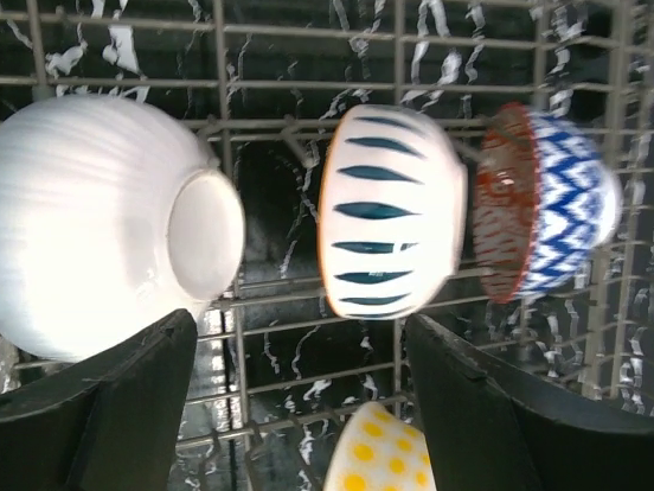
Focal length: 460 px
- Would you say the striped bowl at [390, 209] or the cream-white bowl at [94, 227] is farther from the camera?
- The striped bowl
- Would you say pixel [174, 479] or pixel [185, 386] is farther from the camera?
- Pixel [174, 479]
- Would you say pixel [287, 282] or pixel [102, 231] is farther from the camera?
- Pixel [287, 282]
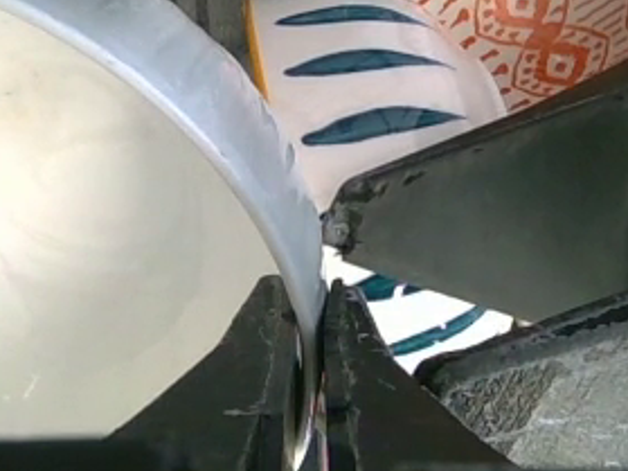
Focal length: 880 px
- Would you say pixel [136, 221] or pixel [368, 357] is farther from the camera?
- Pixel [136, 221]
- Would you say pixel [138, 332] or pixel [142, 80] is farther from the camera?
- Pixel [138, 332]
